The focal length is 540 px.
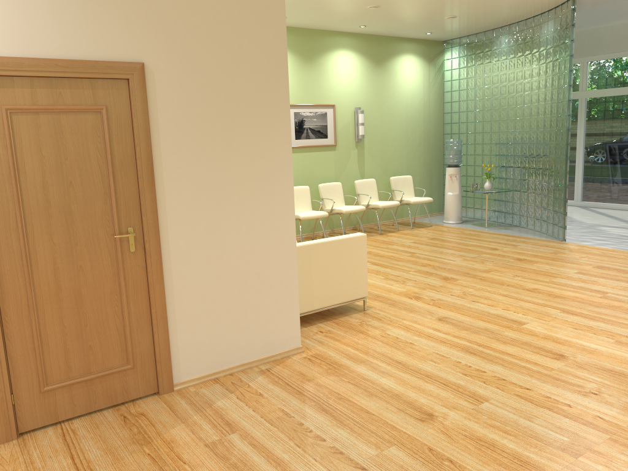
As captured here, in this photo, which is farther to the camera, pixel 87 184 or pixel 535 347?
pixel 535 347

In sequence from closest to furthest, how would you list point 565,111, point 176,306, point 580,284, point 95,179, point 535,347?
1. point 95,179
2. point 176,306
3. point 535,347
4. point 580,284
5. point 565,111

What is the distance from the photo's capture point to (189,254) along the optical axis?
3601 millimetres

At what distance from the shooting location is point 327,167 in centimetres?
921

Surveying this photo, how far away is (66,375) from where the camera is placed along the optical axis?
326cm

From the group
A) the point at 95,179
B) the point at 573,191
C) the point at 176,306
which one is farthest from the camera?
the point at 573,191

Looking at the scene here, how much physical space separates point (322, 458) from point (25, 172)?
223 cm

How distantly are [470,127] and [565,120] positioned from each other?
8.31 ft

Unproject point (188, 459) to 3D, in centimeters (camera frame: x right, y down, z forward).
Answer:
(-66, 117, 286)

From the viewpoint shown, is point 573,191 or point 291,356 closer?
point 291,356

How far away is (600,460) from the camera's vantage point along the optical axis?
106 inches

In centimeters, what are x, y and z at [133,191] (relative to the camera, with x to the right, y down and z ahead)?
(-111, -27, 335)

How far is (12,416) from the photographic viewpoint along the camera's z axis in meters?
3.09

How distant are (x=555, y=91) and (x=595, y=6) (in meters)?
1.85

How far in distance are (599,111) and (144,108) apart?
1019 centimetres

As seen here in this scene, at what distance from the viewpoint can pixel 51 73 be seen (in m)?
2.99

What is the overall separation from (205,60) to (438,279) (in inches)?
147

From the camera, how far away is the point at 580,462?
2.69 meters

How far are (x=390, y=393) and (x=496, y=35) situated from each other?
780 cm

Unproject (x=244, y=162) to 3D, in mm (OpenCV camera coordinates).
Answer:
(-480, -501, 3750)

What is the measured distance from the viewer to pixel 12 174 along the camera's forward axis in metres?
2.96

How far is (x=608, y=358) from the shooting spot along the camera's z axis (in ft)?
12.7

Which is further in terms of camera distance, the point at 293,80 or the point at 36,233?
the point at 293,80
